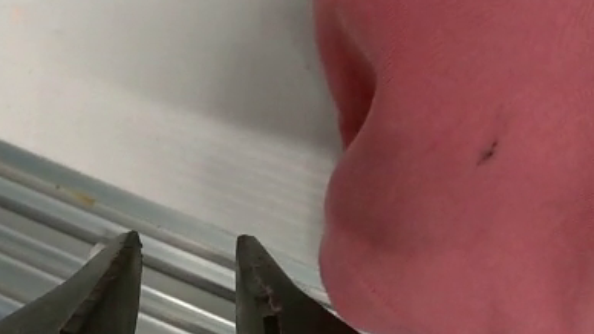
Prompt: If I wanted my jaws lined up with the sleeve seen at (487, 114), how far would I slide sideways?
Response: 7.4 cm right

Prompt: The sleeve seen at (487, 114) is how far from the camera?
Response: about 14.6 cm

